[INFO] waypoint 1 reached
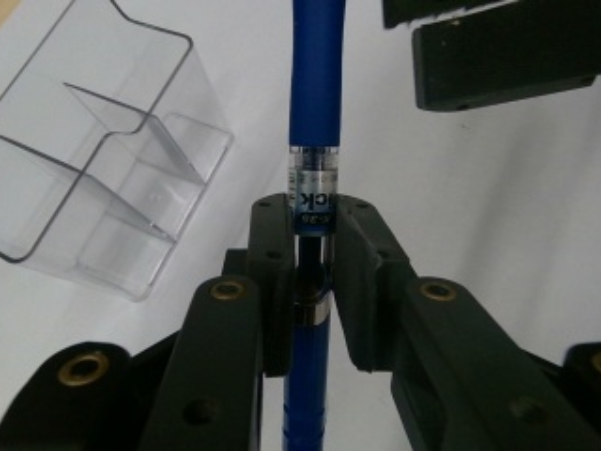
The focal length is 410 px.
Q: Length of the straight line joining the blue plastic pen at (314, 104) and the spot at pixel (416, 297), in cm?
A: 5.2
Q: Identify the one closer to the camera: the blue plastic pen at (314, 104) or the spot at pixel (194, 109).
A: blue plastic pen at (314, 104)
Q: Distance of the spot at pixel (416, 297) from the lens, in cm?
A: 7.4
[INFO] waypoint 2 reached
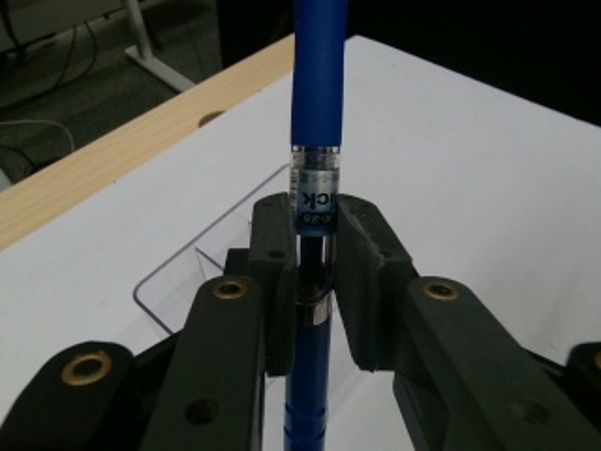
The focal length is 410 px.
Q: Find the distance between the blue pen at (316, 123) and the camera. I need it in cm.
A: 10.0
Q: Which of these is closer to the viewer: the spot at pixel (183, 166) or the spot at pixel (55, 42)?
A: spot at pixel (183, 166)
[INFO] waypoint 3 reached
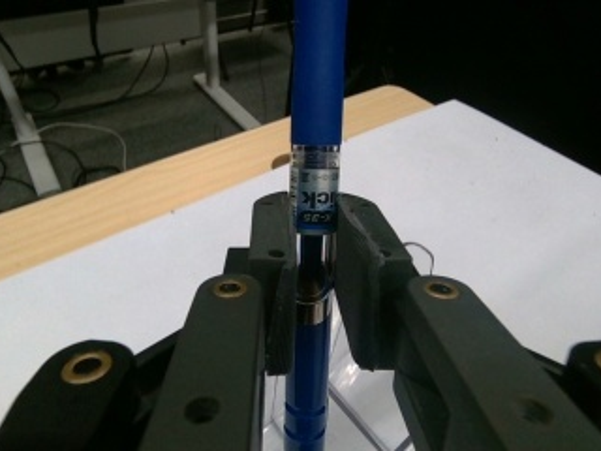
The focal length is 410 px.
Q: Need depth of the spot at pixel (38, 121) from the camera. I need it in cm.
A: 153.5
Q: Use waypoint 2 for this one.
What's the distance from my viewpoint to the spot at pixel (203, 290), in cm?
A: 7.3
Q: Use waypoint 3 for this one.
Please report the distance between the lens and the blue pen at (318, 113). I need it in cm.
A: 10.1
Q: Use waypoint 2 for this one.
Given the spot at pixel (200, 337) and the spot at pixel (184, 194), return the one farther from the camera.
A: spot at pixel (184, 194)
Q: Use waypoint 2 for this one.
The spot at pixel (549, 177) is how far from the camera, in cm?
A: 40.2
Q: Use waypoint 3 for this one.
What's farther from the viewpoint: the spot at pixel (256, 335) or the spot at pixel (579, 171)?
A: spot at pixel (579, 171)
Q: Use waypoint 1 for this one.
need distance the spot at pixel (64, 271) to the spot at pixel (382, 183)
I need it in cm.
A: 17.9
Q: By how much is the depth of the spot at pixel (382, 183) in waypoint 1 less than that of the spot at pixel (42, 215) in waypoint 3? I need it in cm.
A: 10.5
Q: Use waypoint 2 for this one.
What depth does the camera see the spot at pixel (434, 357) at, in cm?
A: 6.4
